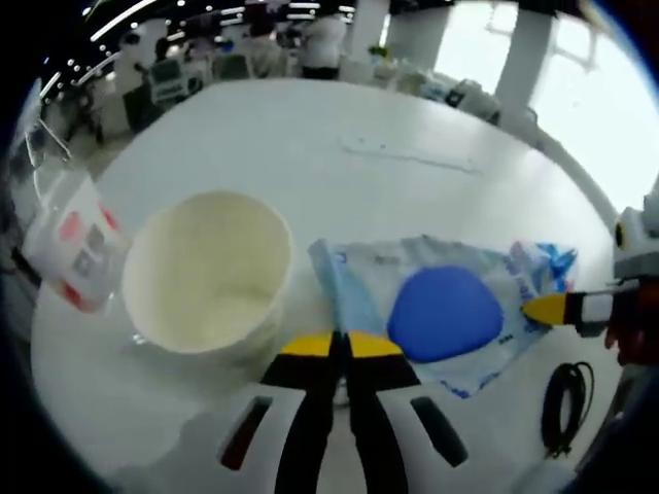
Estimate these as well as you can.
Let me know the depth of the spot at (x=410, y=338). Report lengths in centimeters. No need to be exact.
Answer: The z-distance from the camera to the spot at (x=410, y=338) is 12 cm.
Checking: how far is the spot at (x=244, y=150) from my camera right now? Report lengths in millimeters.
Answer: The spot at (x=244, y=150) appears at a camera distance of 260 mm.
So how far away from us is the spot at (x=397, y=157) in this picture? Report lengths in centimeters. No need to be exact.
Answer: Along the camera's viewing axis, the spot at (x=397, y=157) is 30 cm out.
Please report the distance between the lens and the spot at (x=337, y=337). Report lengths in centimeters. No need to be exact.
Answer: From where the picture was taken, the spot at (x=337, y=337) is about 11 cm away.
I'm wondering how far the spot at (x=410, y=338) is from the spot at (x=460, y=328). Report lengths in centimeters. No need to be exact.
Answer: The Euclidean distance from the spot at (x=460, y=328) to the spot at (x=410, y=338) measures 4 cm.
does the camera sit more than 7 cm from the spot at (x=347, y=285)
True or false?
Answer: True.
